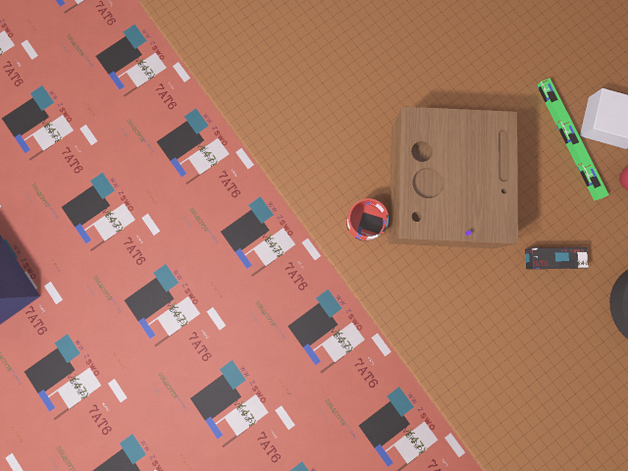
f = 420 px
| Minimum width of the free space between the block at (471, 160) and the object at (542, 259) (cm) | 4.2 cm |
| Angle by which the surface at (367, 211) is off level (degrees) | 1° |
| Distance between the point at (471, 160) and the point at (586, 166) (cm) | 18.8 cm |
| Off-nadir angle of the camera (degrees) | 7° |
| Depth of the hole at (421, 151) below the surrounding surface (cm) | 1.7 cm |
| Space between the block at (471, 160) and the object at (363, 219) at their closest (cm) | 0.7 cm |
